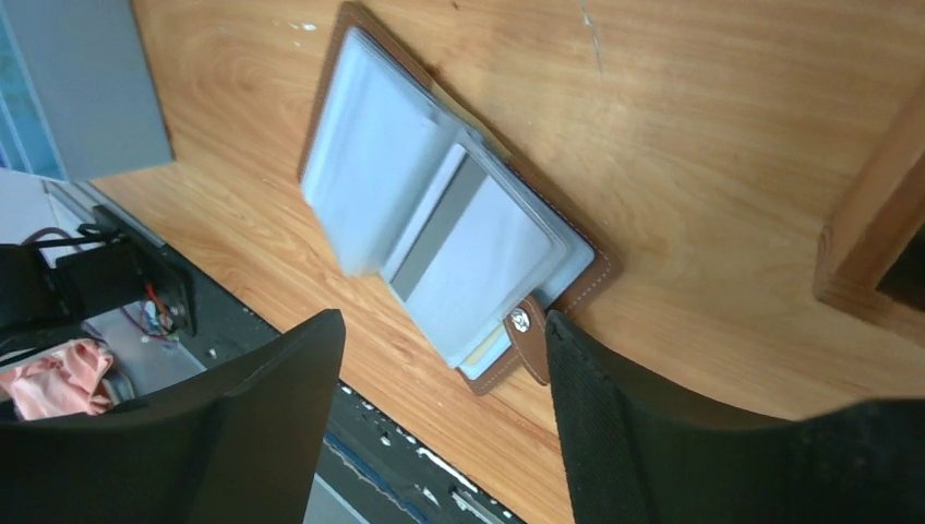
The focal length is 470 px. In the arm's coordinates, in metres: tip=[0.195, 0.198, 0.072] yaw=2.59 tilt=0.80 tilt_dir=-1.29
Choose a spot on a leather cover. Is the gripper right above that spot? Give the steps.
Leather cover: at (586, 294)
Spot straight below the gripper: (512, 278)
Error right in the image ≈ 0.027 m
Error up in the image ≈ -0.002 m
Image right, in the arm's axes = (cos(yaw), sin(yaw)) = (cos(2.59), sin(2.59)) = (-0.852, 0.524)
Image up, in the arm's axes = (-sin(yaw), cos(yaw)) = (-0.524, -0.852)
Move = error right · image right + error up · image up = 0.027 · (-0.852, 0.524) + (-0.002) · (-0.524, -0.852) = (-0.022, 0.016) m
Goal = tip + move = (0.195, 0.198) + (-0.022, 0.016) = (0.173, 0.214) m
Length of the move = √((-0.022)² + 0.016²) = 0.027 m
Lined up (within 0.02 m)? 0.027 ≥ 0.02, so no
